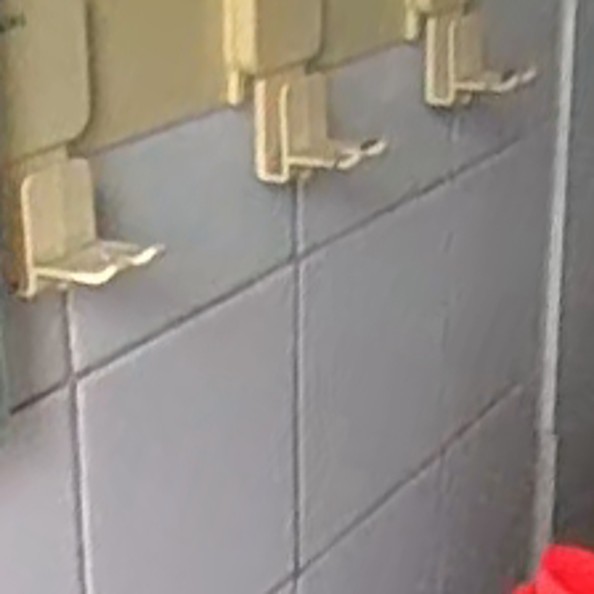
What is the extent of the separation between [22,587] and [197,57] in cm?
20.4

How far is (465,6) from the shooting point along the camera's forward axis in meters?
0.711

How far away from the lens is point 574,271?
1.059 metres

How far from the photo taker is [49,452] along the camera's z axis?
0.533 meters

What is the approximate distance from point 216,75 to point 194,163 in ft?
0.140

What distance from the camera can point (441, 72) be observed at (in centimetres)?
72.0

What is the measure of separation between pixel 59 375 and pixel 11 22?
134 mm

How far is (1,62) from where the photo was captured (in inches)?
17.21

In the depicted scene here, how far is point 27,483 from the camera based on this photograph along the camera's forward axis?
53.4 cm

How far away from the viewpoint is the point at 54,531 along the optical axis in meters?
0.545

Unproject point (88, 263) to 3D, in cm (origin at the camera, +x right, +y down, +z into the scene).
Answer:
(-6.4, -1.0, 46.1)

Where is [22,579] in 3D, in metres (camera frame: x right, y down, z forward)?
(-0.100, 0.103, 0.547)

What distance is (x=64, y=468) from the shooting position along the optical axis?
541 mm

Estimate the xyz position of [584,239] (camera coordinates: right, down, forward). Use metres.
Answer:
(0.191, -0.038, 1.022)

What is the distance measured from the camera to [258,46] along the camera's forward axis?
571 millimetres

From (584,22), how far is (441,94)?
0.389 ft
